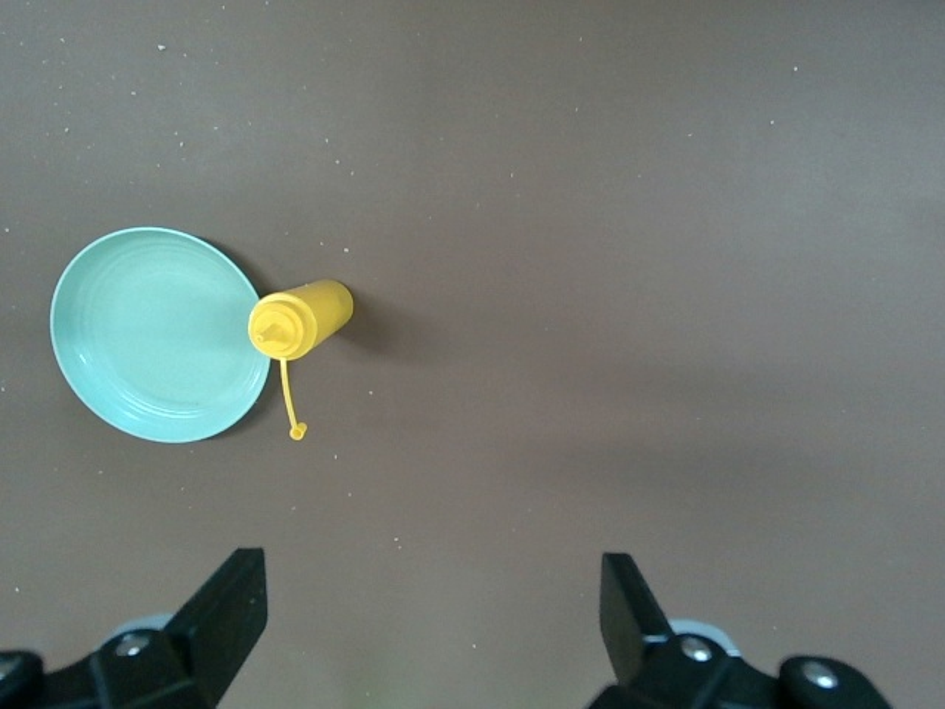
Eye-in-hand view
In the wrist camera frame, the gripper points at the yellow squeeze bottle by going up.
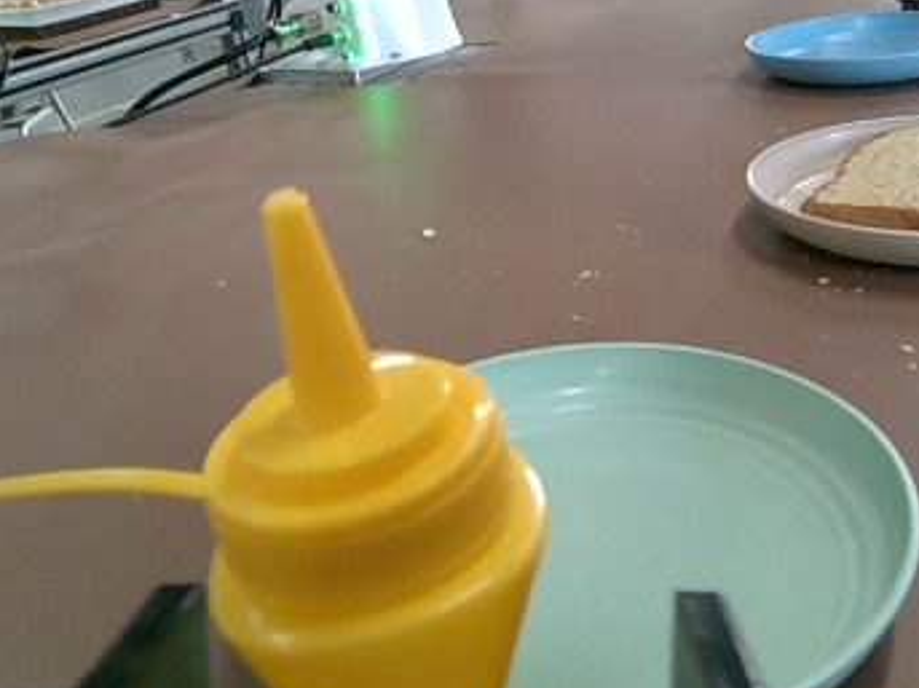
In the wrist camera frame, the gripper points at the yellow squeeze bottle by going up.
